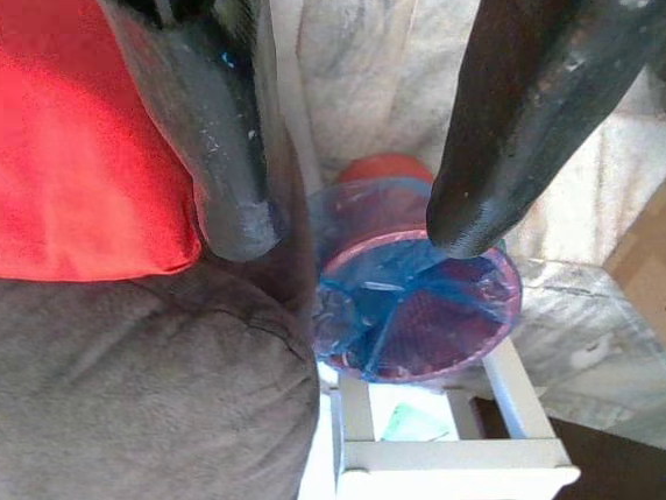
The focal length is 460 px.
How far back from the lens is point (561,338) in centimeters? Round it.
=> 102
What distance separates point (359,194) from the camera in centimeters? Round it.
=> 56
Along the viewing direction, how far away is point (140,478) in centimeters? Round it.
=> 20
